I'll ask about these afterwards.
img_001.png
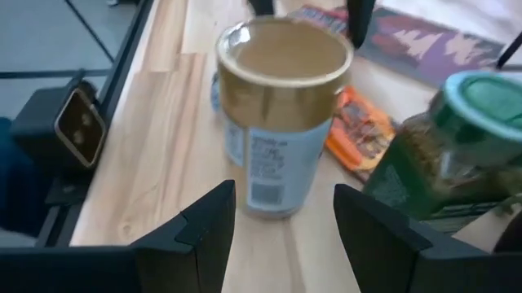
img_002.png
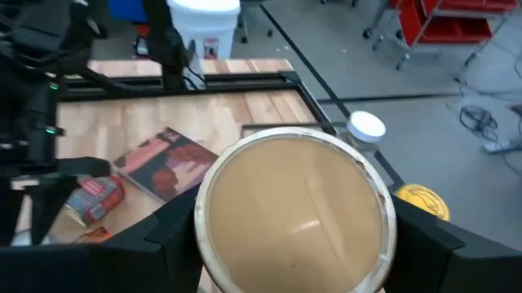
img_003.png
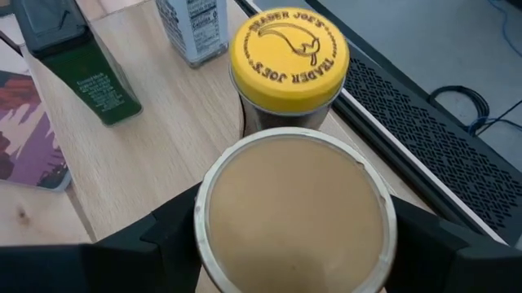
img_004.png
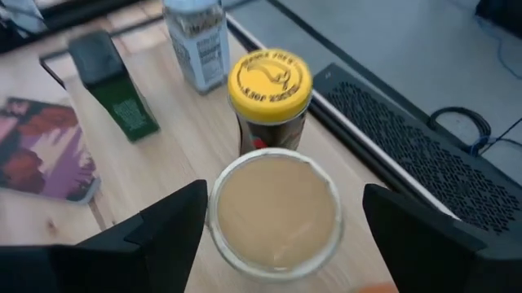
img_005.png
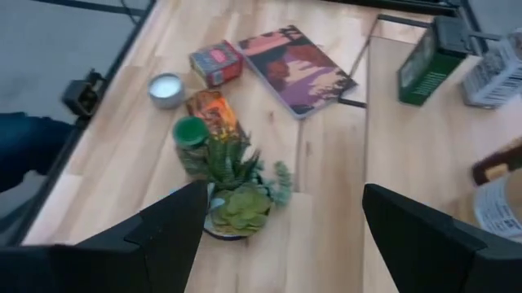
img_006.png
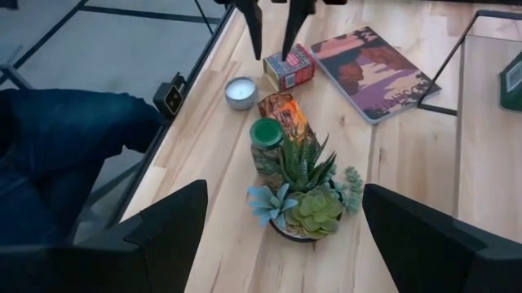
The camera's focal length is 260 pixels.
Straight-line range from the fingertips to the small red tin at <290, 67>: sixteen inches.
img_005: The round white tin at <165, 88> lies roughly sixteen inches from the fingertips.
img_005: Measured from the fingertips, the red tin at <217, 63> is seventeen inches away.
